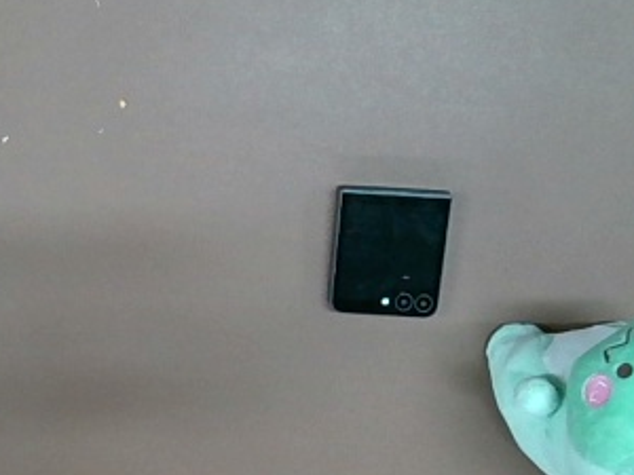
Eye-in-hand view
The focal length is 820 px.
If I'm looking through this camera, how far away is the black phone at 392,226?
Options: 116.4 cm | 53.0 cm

53.0 cm

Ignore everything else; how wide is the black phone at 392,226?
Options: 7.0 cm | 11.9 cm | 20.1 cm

7.0 cm

